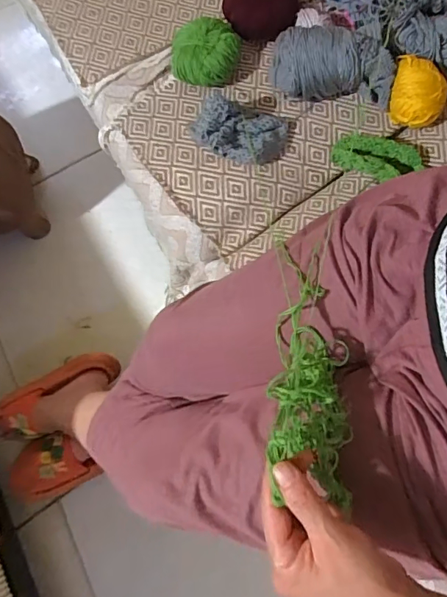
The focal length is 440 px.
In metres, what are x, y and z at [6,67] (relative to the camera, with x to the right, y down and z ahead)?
(-0.552, -0.604, 1.108)

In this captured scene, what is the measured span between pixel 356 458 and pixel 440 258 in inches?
7.15

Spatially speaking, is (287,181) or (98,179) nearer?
(287,181)

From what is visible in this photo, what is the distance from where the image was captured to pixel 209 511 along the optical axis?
0.455 meters

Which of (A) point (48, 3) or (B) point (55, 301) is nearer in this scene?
(A) point (48, 3)

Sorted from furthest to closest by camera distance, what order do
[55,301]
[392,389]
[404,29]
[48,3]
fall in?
[55,301]
[48,3]
[404,29]
[392,389]

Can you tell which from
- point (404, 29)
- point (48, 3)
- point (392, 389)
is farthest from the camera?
point (48, 3)

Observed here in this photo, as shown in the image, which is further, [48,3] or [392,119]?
[48,3]

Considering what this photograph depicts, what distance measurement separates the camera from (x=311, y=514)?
0.322 metres

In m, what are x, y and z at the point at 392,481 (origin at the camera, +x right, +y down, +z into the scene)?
(0.140, 0.140, 0.379)

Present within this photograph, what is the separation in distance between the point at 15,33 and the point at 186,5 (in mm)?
741

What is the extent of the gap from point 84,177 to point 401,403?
0.826 m

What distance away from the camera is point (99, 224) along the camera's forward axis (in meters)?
0.965

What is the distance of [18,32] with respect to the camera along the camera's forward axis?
109.7 cm

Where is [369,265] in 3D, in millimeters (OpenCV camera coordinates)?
(142, -35, 407)

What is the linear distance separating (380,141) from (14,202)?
67.5cm

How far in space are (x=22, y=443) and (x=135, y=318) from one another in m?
0.258

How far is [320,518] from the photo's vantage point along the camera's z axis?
1.052 feet

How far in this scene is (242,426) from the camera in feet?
1.488

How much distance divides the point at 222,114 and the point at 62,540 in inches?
28.65

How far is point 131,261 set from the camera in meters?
0.934

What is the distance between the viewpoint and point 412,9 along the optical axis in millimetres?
483

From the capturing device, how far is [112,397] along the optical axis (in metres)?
0.659
